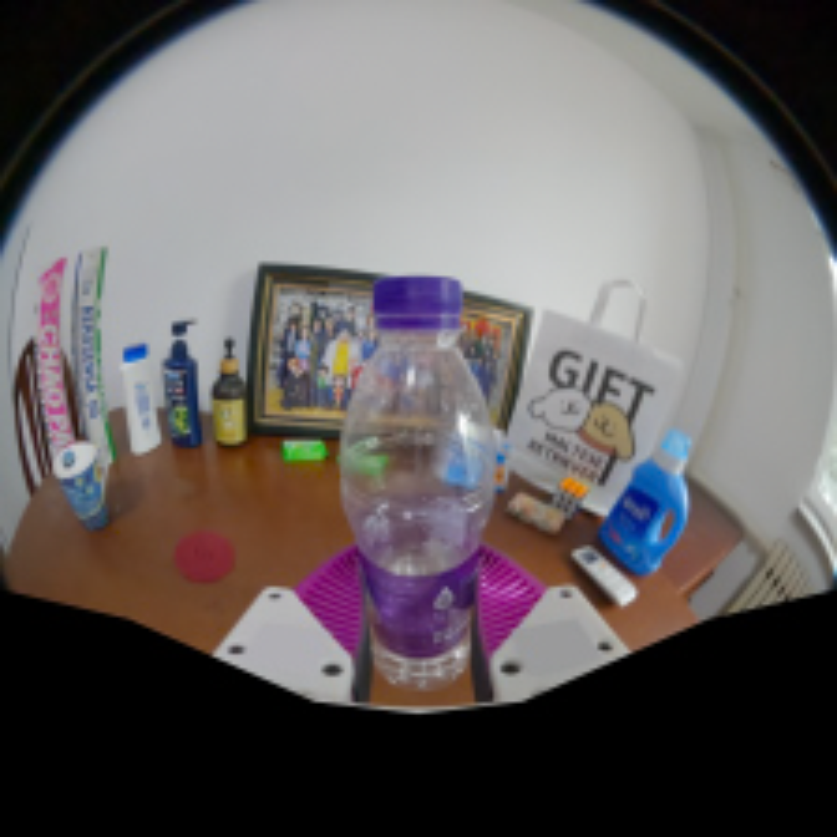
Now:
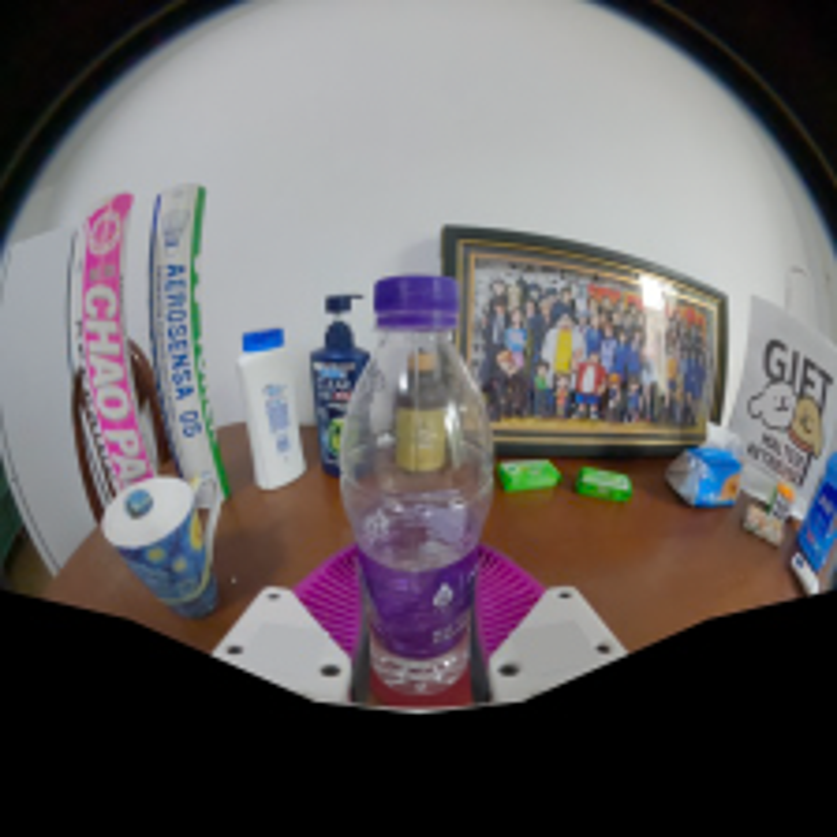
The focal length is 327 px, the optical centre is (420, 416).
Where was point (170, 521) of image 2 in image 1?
[84, 466]
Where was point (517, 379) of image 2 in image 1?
[304, 379]
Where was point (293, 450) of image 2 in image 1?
[152, 427]
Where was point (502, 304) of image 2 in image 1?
[296, 322]
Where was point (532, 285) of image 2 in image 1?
[321, 307]
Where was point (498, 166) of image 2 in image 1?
[319, 205]
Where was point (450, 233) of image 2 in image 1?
[262, 269]
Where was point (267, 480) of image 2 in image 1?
[137, 447]
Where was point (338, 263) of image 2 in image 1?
[192, 286]
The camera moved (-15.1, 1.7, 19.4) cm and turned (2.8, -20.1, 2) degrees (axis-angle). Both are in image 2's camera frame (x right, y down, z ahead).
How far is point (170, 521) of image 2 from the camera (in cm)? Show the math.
Same point in image 1: (84, 466)
Lens distortion: too large to triangulate
Depth by eye ≈ 20.9 cm
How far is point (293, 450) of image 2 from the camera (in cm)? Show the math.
Same point in image 1: (152, 427)
Lens distortion: too large to triangulate
Depth by eye ≈ 41.2 cm
